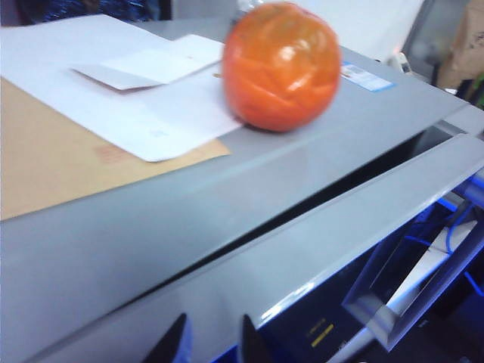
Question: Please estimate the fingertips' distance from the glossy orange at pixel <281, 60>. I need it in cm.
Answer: 14

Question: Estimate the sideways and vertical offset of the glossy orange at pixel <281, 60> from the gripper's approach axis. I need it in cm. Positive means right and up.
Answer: 3, 5

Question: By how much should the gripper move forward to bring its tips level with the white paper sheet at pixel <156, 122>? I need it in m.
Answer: 0.14

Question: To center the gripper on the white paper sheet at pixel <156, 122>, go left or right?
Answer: left

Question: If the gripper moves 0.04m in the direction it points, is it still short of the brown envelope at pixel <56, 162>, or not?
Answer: yes

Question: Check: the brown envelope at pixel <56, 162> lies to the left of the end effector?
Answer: yes

